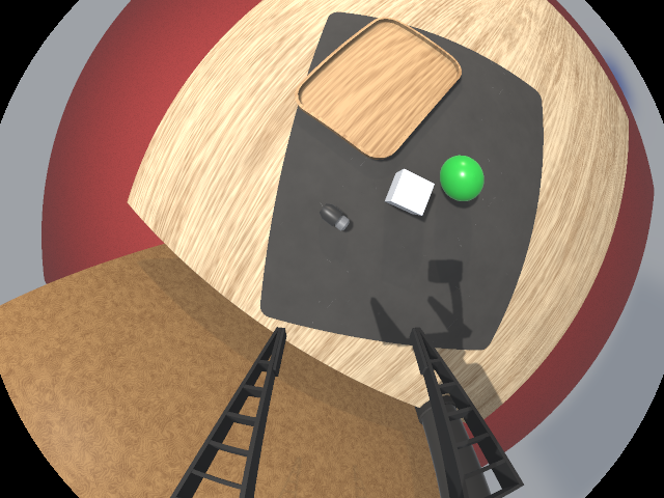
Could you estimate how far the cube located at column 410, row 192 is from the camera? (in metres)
Around 0.237 metres.
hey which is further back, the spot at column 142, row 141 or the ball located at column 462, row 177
The spot at column 142, row 141 sits farther back.
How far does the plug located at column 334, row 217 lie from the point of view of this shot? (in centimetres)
Looks like 26.6 centimetres.
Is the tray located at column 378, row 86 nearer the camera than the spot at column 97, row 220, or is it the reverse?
The nearer one is the tray located at column 378, row 86.
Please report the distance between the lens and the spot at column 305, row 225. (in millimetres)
About 293 millimetres.
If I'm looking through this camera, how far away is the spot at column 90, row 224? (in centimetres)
The depth is 124.5 centimetres.
